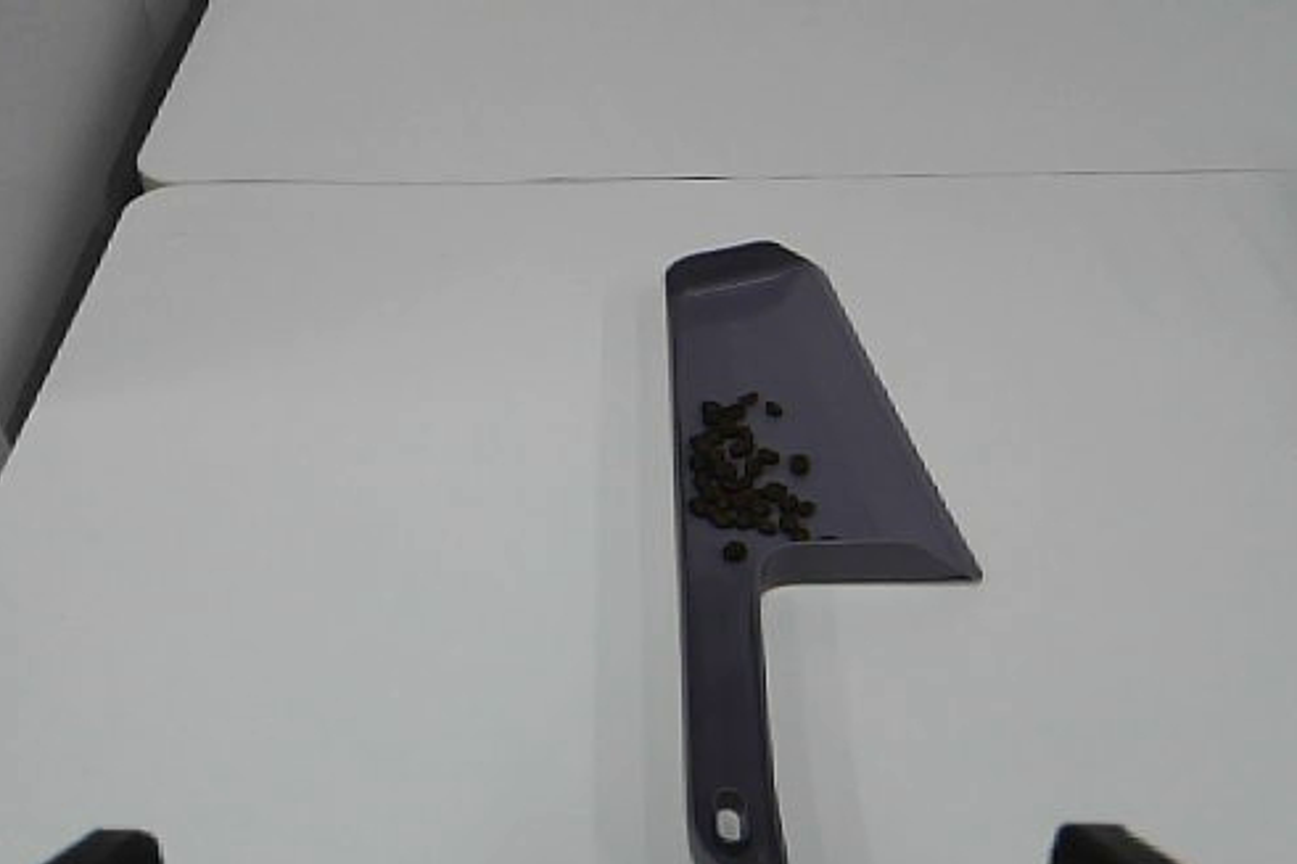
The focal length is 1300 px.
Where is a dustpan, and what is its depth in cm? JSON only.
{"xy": [809, 344], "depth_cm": 59.8}
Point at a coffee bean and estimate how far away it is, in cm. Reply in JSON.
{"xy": [743, 471], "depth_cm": 54.3}
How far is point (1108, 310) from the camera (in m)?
0.616
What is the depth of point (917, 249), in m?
0.649
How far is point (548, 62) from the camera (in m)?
0.777
